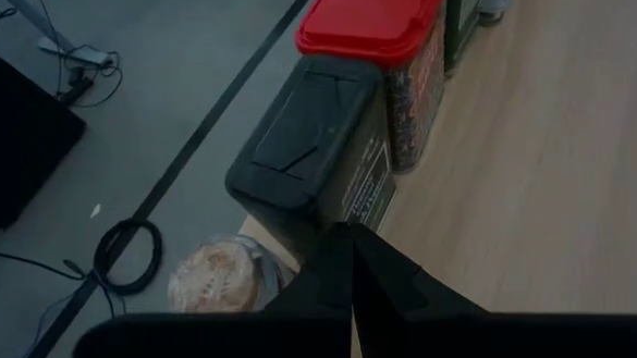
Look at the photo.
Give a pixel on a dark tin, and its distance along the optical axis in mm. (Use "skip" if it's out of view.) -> x=317, y=143, 98 mm
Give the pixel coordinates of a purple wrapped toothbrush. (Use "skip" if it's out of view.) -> skip
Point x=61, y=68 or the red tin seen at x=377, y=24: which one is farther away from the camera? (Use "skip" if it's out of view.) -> point x=61, y=68
